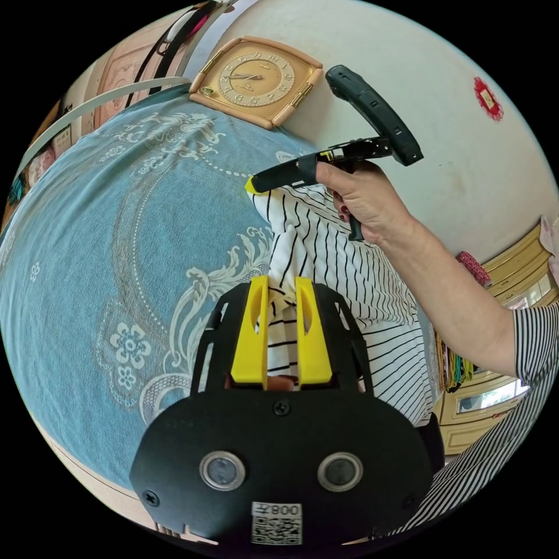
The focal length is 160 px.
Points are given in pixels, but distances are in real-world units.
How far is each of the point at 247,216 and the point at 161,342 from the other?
0.937 feet

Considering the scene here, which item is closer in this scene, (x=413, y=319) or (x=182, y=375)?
(x=182, y=375)

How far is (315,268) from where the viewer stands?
34.6 centimetres

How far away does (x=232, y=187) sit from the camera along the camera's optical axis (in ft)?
1.126

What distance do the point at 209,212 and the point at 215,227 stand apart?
40 mm

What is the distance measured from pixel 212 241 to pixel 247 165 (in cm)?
30.9

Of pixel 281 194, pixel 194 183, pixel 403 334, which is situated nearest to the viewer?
pixel 194 183

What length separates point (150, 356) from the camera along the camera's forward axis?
0.520ft

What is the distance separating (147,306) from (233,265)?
154 millimetres

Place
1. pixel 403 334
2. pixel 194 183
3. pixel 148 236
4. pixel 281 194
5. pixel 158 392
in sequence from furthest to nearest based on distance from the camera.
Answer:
pixel 403 334, pixel 281 194, pixel 194 183, pixel 148 236, pixel 158 392

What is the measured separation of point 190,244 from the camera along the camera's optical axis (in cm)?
24.5

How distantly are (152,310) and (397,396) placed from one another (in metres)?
0.662

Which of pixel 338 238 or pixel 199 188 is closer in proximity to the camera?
pixel 199 188

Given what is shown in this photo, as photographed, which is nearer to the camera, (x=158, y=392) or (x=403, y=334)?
(x=158, y=392)

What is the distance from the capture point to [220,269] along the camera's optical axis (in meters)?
0.259

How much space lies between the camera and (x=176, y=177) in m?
0.274

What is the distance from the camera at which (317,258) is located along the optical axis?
36.1 cm

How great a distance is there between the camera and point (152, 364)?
0.156 metres

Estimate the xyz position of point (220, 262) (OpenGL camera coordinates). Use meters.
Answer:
(-0.103, 0.037, -0.264)

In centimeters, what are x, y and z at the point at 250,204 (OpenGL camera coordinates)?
(-7.3, 18.6, -35.0)

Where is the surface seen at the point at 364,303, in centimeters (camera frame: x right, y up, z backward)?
(22.2, -5.2, -40.3)

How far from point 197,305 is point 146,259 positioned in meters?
0.110

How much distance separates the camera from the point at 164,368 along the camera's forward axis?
0.163 metres
